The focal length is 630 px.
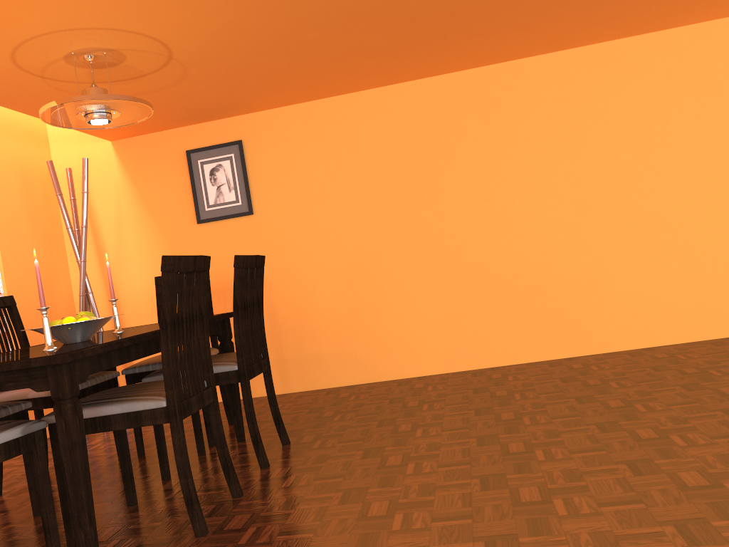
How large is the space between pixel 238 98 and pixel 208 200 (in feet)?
2.26

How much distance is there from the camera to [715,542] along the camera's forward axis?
131 centimetres

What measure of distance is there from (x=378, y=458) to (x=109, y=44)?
6.28ft

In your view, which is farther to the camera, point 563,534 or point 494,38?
point 494,38

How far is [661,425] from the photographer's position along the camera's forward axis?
83.7 inches

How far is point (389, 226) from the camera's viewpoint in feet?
12.2

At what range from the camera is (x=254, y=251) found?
3848mm

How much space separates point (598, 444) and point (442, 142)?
2.11m

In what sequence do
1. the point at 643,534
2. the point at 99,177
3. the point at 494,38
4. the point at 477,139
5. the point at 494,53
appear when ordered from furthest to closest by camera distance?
the point at 99,177 → the point at 477,139 → the point at 494,53 → the point at 494,38 → the point at 643,534

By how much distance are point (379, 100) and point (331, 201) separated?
0.65 metres

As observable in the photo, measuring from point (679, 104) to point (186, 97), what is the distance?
2.66 meters

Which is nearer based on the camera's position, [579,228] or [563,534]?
[563,534]

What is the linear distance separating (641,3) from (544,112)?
0.74 metres

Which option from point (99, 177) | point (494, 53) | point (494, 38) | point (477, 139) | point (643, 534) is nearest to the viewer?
point (643, 534)

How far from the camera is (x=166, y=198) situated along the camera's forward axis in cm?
393

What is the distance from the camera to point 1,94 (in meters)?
2.87

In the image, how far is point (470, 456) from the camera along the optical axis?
6.92 feet

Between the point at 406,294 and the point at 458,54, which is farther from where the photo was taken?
the point at 406,294

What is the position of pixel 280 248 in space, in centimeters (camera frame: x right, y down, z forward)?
(-51, -15, 382)

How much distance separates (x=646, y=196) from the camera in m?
3.49

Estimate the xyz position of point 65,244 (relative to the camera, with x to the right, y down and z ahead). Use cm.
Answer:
(-191, -18, 404)

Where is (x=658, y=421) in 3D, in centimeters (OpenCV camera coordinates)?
(101, 51, 218)

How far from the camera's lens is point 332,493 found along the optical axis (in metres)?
1.97
